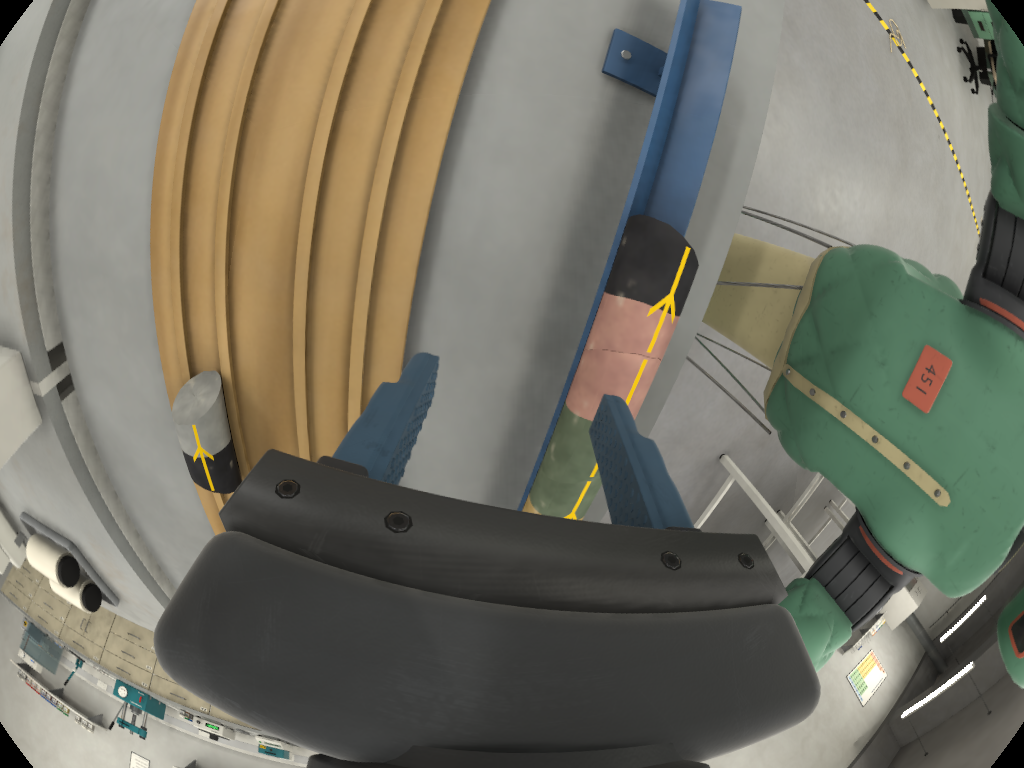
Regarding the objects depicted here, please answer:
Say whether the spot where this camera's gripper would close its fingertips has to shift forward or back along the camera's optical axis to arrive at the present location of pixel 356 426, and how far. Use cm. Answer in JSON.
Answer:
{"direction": "back", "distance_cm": 5.9}

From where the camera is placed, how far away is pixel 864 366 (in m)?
0.29

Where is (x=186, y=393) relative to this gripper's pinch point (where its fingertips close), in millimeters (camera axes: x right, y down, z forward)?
(-257, 3, 58)

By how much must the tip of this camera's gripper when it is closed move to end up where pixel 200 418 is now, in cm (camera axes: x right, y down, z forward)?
(-22.8, 2.0, 4.8)

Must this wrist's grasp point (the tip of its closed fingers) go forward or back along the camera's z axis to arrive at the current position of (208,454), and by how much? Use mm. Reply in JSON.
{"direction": "forward", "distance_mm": 62}

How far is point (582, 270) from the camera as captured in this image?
255mm

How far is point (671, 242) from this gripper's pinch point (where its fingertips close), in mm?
111

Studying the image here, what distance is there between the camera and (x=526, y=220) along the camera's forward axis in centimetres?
23.1

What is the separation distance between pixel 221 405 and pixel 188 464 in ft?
0.21

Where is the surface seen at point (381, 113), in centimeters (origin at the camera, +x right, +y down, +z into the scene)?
(-7.8, -16.2, 17.1)

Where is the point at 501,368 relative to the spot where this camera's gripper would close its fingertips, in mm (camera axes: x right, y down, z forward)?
(-11, -17, 131)

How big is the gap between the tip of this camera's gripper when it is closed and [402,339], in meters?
0.13

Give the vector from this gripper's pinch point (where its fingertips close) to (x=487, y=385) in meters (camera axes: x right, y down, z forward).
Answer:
(-0.022, -0.004, 0.136)

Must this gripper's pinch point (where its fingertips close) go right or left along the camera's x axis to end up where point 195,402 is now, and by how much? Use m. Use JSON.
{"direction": "left", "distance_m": 0.241}

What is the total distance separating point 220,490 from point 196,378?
9.5cm

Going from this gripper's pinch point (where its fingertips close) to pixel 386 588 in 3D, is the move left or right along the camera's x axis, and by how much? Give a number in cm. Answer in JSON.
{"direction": "left", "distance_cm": 2.0}

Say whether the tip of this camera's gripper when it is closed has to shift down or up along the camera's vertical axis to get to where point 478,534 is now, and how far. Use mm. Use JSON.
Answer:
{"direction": "down", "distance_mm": 20}

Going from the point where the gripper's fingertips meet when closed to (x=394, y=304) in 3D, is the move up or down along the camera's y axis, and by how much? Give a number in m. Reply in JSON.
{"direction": "up", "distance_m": 0.058}

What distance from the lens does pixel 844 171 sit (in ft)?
3.40

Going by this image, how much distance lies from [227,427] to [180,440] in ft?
0.14
